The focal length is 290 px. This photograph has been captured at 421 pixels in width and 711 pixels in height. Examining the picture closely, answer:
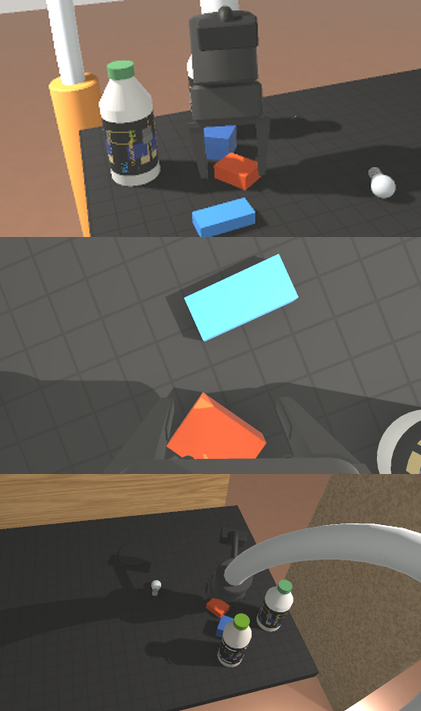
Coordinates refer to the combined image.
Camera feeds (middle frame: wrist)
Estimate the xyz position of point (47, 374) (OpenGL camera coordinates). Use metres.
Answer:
(-0.107, -0.013, -0.188)

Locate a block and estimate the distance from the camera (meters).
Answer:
(215,433), 0.164 meters

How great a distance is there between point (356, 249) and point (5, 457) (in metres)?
0.265

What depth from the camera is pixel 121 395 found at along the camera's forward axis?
0.610 ft

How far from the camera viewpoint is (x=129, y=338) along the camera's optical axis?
0.185 meters

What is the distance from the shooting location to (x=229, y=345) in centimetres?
18.2

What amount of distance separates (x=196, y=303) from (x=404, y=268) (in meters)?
0.130

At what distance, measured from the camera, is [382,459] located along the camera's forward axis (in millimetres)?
173

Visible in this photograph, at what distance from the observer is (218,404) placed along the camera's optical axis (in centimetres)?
17.8

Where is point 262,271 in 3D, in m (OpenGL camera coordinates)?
(0.030, 0.049, -0.166)

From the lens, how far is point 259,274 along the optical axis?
16.6cm

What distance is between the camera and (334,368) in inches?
7.06

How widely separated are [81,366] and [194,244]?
4.26 inches

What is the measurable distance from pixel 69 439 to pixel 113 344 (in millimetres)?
70

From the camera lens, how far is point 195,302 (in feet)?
0.552
